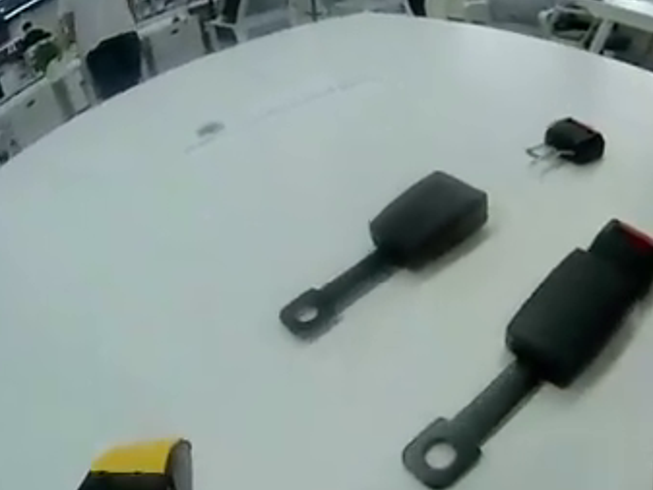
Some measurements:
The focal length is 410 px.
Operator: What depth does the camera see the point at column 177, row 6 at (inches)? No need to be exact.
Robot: about 115in
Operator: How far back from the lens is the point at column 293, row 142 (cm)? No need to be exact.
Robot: about 43cm
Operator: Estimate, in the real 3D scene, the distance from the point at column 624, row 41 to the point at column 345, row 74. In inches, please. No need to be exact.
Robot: about 89in
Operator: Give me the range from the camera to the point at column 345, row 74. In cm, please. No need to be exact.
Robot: about 58cm
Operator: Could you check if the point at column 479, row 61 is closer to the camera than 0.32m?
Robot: no
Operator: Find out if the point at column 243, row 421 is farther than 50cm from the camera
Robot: no
